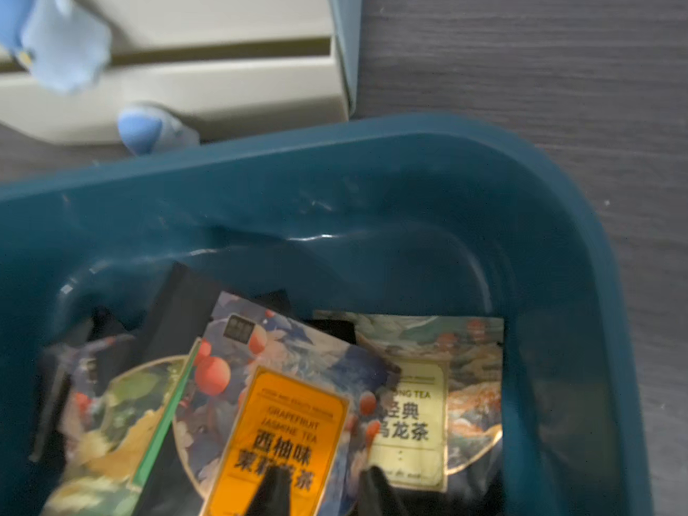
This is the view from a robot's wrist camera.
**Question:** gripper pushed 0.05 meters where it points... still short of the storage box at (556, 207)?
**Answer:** no

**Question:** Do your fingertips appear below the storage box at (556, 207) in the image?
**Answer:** yes

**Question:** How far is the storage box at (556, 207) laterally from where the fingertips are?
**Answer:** right: 5.9 centimeters

